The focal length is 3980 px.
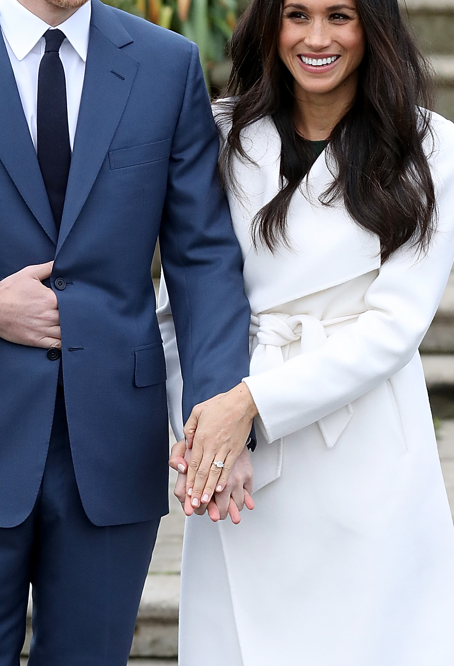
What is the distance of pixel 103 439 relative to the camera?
6128mm

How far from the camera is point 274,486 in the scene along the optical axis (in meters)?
6.31

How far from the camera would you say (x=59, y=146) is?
6.11 meters

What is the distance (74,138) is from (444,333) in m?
8.00

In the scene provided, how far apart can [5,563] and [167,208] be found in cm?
63

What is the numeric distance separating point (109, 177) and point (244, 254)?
0.36 m

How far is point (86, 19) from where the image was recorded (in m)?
6.17

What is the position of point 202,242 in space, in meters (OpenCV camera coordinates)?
(-0.04, -0.14, 6.23)

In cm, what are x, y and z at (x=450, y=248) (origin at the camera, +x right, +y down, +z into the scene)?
(35, -13, 628)

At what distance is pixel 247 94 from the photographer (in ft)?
21.1

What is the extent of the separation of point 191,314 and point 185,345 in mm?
65

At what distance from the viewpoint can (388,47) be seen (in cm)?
615

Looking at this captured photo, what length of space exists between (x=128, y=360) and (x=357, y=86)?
572 mm

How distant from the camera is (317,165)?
20.6 ft

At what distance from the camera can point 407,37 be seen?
6.26m

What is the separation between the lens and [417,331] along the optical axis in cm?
615

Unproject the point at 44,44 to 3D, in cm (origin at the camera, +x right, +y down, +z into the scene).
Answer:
(-28, -44, 612)

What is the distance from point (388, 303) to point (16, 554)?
0.69 m
